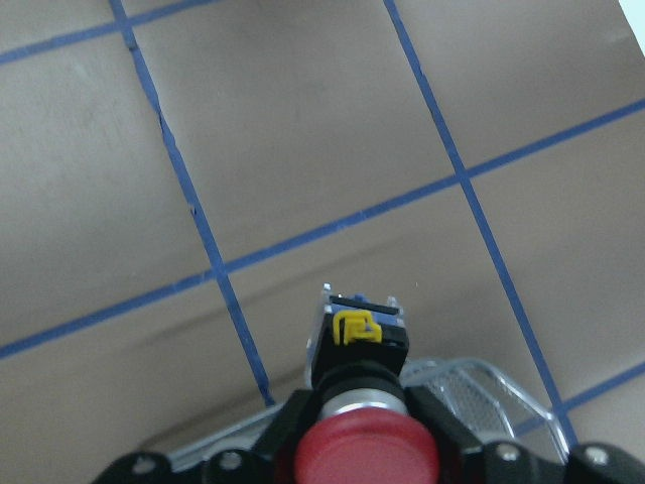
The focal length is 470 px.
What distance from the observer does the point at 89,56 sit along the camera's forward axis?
40.5cm

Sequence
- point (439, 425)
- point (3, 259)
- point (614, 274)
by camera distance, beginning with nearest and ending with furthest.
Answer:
point (439, 425)
point (3, 259)
point (614, 274)

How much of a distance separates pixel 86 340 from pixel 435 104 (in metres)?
0.371

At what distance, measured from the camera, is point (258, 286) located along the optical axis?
0.401 meters

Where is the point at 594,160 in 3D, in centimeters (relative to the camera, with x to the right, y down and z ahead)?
(26.1, -7.7, 45.6)

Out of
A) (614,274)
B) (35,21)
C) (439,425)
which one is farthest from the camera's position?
(614,274)

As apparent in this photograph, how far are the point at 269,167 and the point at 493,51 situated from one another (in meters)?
0.249

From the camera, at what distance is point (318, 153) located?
422mm

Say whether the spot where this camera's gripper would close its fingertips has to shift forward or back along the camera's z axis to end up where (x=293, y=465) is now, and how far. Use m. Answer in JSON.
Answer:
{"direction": "back", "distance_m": 0.052}

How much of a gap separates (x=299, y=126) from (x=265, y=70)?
0.061 metres

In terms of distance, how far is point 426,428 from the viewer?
127mm

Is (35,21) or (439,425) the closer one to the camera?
(439,425)

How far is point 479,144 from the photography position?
0.442 m

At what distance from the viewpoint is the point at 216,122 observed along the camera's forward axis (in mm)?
413

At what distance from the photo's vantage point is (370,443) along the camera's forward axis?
0.118 m

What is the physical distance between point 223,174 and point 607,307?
378mm

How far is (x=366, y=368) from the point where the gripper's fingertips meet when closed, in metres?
0.021

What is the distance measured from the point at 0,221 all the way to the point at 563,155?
50.8 centimetres

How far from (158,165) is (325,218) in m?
0.151

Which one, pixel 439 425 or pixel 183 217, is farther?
pixel 183 217

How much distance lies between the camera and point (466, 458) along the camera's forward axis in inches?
4.22

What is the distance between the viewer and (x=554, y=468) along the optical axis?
10.3cm

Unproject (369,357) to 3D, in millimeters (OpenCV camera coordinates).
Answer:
(15, 43, 167)

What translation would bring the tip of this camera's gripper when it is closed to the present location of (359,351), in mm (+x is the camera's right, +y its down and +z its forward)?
(0, -20, 7)

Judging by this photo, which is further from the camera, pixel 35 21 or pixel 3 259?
pixel 35 21

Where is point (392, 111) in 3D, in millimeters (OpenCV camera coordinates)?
(60, -119, 435)

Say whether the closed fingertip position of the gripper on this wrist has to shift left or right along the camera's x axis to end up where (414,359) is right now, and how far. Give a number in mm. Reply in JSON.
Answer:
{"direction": "right", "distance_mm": 66}
